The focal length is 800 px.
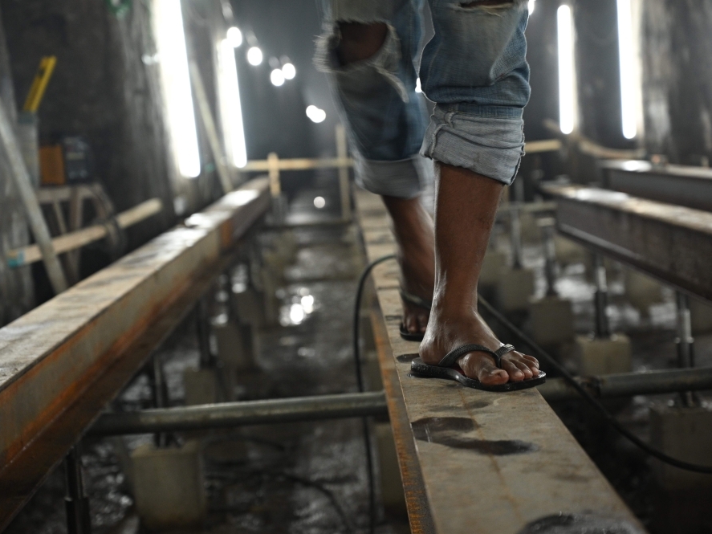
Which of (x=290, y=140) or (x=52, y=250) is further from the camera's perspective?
(x=290, y=140)

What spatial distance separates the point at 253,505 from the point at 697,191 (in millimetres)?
2821

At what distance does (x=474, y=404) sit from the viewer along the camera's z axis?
144 centimetres

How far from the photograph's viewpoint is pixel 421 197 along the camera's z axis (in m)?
2.18

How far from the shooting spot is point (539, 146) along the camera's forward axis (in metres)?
13.4

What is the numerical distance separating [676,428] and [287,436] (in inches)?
82.8

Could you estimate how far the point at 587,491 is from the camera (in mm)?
1050

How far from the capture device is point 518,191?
8.53 meters

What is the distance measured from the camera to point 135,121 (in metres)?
6.04

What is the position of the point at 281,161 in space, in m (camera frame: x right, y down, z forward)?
(-1.40, -1.98, 14.90)

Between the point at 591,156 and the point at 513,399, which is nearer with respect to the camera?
the point at 513,399

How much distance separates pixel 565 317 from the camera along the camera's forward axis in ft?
20.7

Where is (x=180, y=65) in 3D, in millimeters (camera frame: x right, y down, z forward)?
(-1927, -2208, 8726)

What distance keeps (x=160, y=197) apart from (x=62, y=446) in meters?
4.92

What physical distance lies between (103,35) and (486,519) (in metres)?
5.32

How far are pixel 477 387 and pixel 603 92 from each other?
10.8 m

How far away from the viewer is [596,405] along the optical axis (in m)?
2.08

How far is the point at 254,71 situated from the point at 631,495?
41.8 ft

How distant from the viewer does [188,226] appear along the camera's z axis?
5012mm

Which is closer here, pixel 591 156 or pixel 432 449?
pixel 432 449

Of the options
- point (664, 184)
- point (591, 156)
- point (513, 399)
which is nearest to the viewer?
point (513, 399)

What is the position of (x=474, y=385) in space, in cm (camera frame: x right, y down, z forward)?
(23, 23, 154)

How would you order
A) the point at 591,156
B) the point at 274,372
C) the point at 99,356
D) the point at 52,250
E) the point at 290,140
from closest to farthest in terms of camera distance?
the point at 99,356, the point at 52,250, the point at 274,372, the point at 591,156, the point at 290,140
